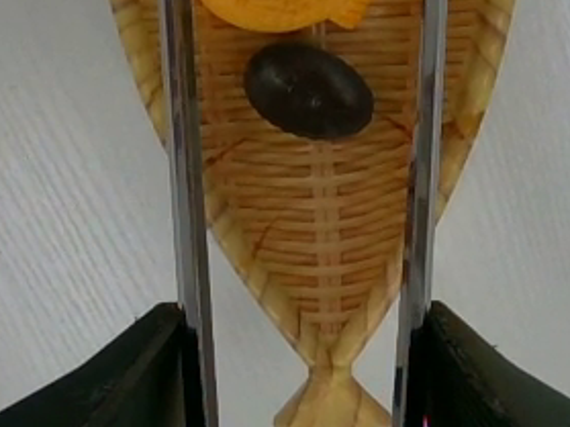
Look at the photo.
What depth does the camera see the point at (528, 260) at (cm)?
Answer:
25.3 cm
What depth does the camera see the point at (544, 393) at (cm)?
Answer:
9.9 cm
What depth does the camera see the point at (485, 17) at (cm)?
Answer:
20.3 cm
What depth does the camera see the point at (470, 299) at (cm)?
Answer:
25.8 cm
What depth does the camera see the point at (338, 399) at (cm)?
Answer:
21.4 cm
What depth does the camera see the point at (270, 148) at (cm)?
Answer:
22.9 cm
